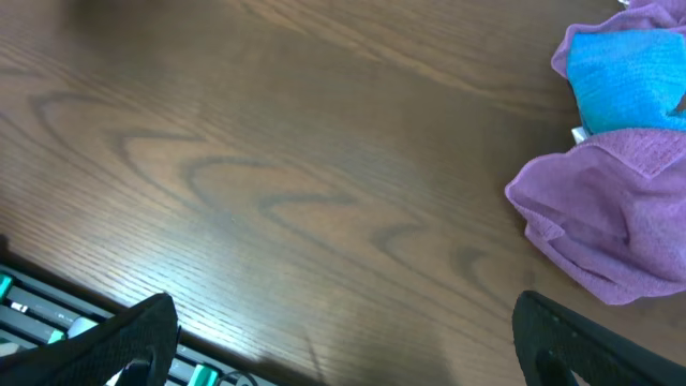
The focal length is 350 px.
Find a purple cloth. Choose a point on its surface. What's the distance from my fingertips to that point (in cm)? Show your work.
Where the fingertips would meet: at (339, 319), depth ≈ 9.5 cm
Purple cloth: at (596, 196), depth ≈ 37.3 cm
Ahead = object depth - fingertip depth = 37.3 - 9.5 = 27.8 cm
Right of the fingertips ≈ 27.8 cm
Down from the fingertips ≈ -2.9 cm
Total distance = √(ahead² + right² + down²) = √(27.8² + 27.8² + (-2.9)²) = 39.4 cm
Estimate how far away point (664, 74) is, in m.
0.35
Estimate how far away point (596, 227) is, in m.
0.38
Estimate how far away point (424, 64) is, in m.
0.44
